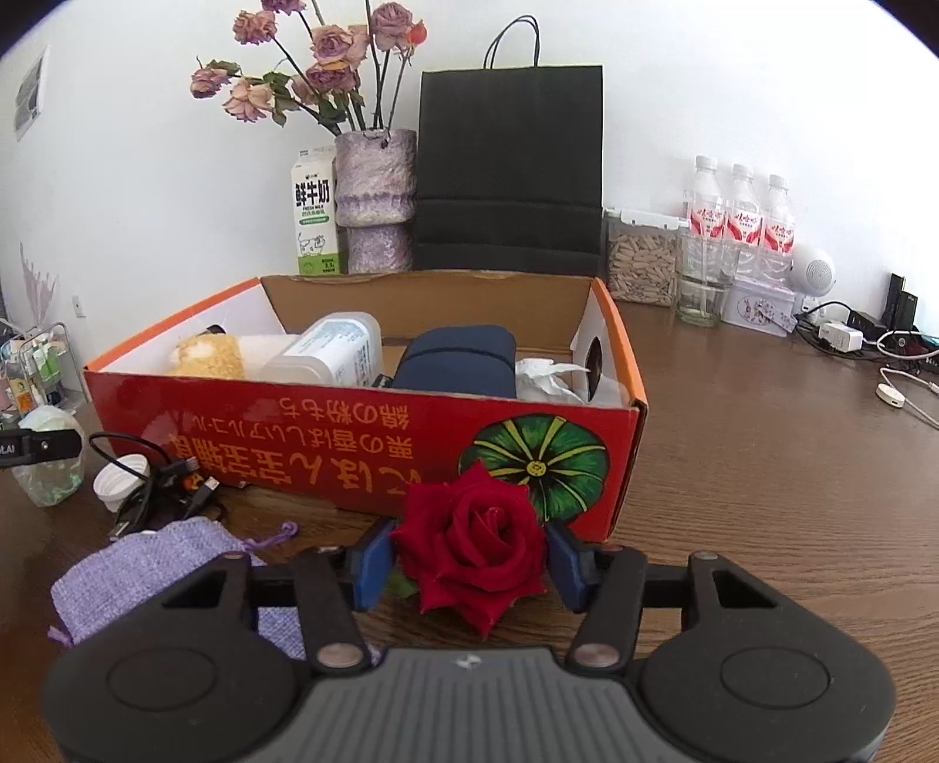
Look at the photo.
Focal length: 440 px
To slide the jar toward the centre of the photo, which side of it should I push, right or left?
[A] right [B] left
=> A
Moving leftward in the image from the navy pouch at (x=455, y=364), is the gripper heading toward or away from the jar?
[A] away from [B] toward
=> A
If the camera were pointing due north, would the navy pouch at (x=455, y=364) be east or west of the lilac cloth pouch at (x=147, y=563)?
[A] east [B] west
=> A
Sweeping across the picture rightward, which of the red rose at (x=472, y=543) or the yellow plush toy gets touched last?
[A] the yellow plush toy [B] the red rose
=> B
An arrow in the image starts at the white cap at (x=120, y=481) and ends at the red rose at (x=472, y=543). Ignoring vertical movement, which way does it point, left or right?
[A] right [B] left
=> A
Which side of centre would the yellow plush toy appear on in a copy of this photo wrongly mirrored left-to-right twice, left or right?
[A] right [B] left
=> B
